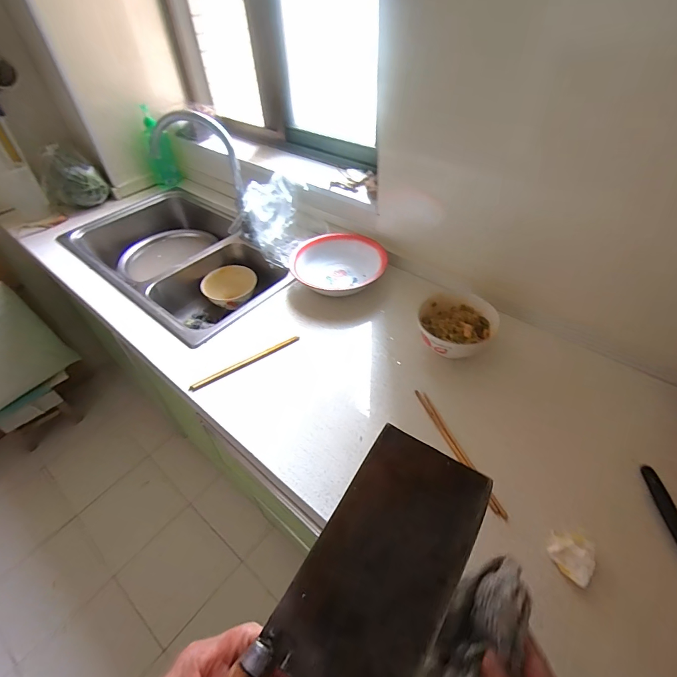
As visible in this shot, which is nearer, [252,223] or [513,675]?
[513,675]

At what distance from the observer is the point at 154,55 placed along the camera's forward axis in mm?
1400

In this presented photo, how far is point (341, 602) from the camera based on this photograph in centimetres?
30.0

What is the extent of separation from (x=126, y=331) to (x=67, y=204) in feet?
1.618

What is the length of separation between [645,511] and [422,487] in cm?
43.3

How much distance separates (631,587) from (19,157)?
189.2 cm

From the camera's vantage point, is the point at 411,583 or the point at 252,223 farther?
the point at 252,223

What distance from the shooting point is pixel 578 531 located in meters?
0.537

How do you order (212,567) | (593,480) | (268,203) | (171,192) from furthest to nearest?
(171,192)
(212,567)
(268,203)
(593,480)

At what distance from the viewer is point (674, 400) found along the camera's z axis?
66.5 cm

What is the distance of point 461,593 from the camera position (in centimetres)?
35.5

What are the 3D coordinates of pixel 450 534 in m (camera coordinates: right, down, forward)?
(0.093, 0.163, 0.318)

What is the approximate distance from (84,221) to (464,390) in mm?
1313

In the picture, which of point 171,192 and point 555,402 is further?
point 171,192

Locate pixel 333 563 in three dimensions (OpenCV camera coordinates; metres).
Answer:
(-0.004, 0.184, 0.313)

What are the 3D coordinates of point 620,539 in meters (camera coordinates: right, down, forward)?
(0.384, 0.273, 0.522)

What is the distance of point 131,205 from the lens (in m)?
1.373

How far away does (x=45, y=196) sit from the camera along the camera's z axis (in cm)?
133.9

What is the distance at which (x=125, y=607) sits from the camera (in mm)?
1173

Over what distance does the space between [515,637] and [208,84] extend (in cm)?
162.2

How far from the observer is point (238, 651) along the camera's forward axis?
0.292 meters

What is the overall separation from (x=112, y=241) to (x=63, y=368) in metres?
0.715

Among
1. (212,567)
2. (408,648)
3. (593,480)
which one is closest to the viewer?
(408,648)
